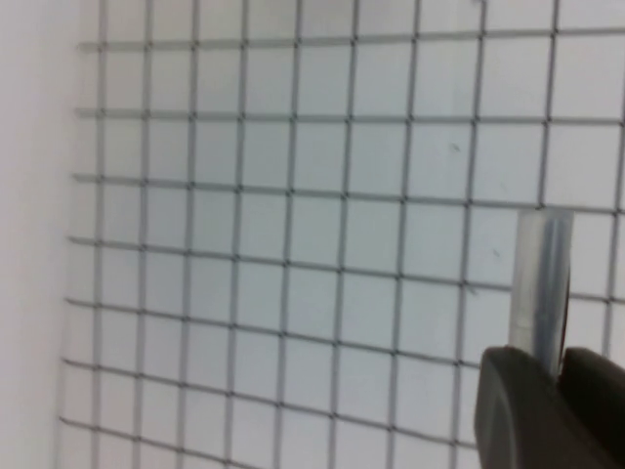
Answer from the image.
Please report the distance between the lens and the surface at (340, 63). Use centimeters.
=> Roughly 44.8 cm.
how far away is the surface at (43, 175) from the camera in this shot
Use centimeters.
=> Roughly 50.7 cm.
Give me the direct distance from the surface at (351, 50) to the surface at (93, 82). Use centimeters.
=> Roughly 24.4 cm.
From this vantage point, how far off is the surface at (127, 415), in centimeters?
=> Roughly 52.4 cm.
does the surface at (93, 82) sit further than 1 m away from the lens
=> No.
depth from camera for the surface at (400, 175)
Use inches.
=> Roughly 16.7 in.
